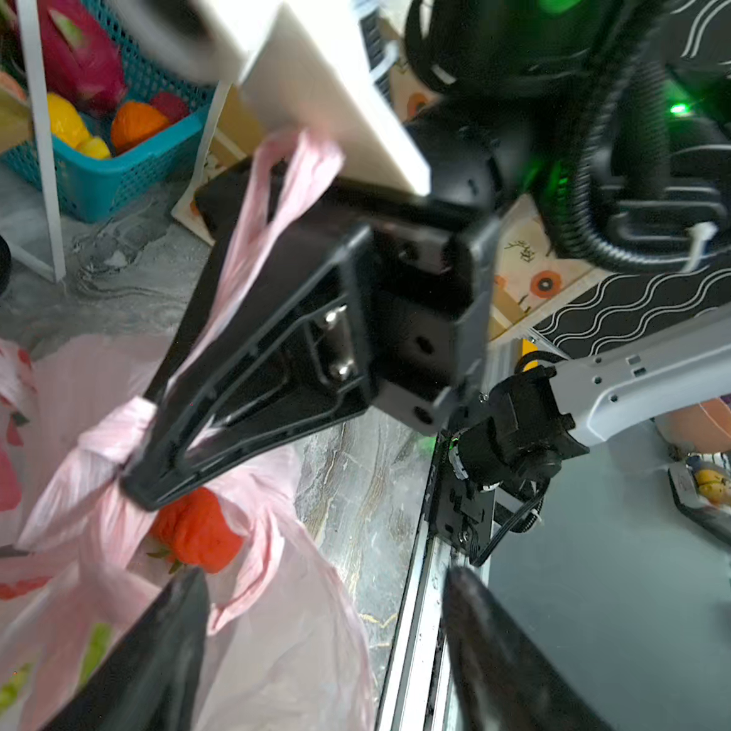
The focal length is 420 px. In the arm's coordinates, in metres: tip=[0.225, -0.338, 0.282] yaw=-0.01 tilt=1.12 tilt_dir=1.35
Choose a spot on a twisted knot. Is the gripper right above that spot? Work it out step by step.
Twisted knot: pixel (127, 437)
Where the gripper would land: (166, 645)
Error right in the picture ≈ -0.048 m
Error up in the picture ≈ 0.034 m
Picture right, in the arm's axes = (cos(yaw), sin(yaw)) = (cos(-0.01), sin(-0.01)) = (1.000, -0.010)
Picture up, in the arm's axes = (-sin(yaw), cos(yaw)) = (0.010, 1.000)
Move = error right × picture right + error up × picture up = -0.048 × (1.000, -0.010) + 0.034 × (0.010, 1.000) = (-0.048, 0.034) m
Goal = tip + move = (0.225, -0.338) + (-0.048, 0.034) = (0.177, -0.304) m
Distance to move = √((-0.048)² + 0.034²) = 0.059 m
Lined up (within 0.02 m)? 0.059 ≥ 0.02, so no
